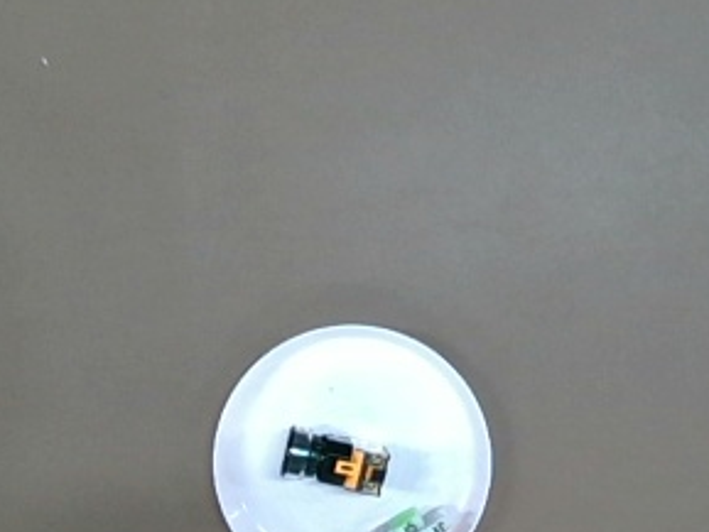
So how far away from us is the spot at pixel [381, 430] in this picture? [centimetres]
63.7 centimetres, roughly.
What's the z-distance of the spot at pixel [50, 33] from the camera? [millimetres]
660 millimetres or so.
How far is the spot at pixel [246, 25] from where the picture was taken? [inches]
The camera is 25.7 inches from the spot at pixel [246, 25].
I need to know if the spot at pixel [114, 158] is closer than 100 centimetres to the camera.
yes
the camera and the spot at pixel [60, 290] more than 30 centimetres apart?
yes
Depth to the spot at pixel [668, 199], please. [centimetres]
63.2 centimetres, roughly.
